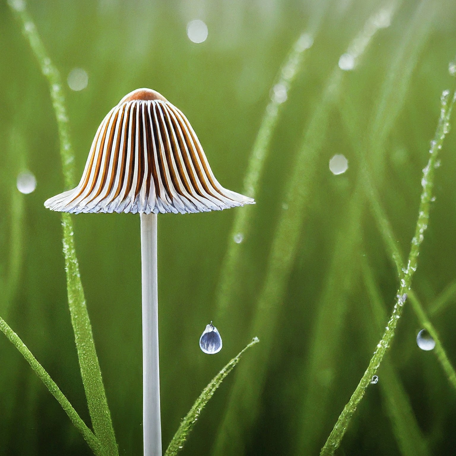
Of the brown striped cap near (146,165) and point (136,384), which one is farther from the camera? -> point (136,384)
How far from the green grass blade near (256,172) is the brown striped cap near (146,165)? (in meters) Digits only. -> 0.022
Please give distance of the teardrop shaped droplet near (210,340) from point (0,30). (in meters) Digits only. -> 0.043
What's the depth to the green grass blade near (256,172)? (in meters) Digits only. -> 0.080
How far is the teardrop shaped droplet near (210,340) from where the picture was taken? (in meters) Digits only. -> 0.077
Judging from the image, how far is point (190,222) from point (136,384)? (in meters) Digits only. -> 0.020
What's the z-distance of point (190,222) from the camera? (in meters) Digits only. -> 0.081
